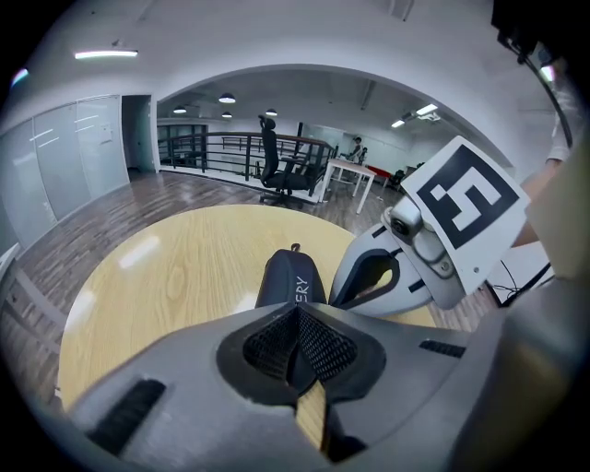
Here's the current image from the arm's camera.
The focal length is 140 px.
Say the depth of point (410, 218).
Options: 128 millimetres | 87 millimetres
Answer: 87 millimetres
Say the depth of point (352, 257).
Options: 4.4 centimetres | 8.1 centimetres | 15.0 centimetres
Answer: 15.0 centimetres
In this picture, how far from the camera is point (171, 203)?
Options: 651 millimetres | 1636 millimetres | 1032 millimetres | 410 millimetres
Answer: 1636 millimetres
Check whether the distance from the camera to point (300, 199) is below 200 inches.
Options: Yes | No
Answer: Yes
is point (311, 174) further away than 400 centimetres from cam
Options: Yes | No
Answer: No
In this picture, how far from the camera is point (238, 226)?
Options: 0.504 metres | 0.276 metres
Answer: 0.276 metres
